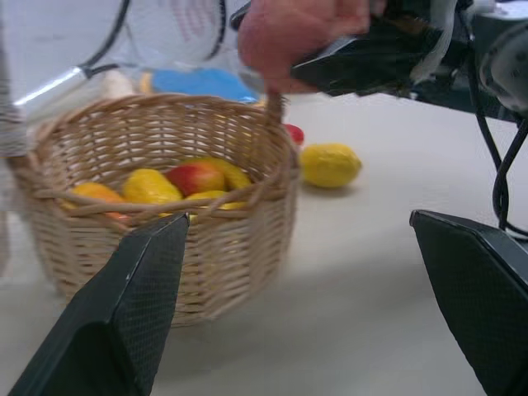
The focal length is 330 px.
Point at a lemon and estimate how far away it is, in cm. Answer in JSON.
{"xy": [331, 165], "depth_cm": 37.9}
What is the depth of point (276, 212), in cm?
20.8
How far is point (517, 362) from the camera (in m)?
0.060
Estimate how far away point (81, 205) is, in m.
0.179
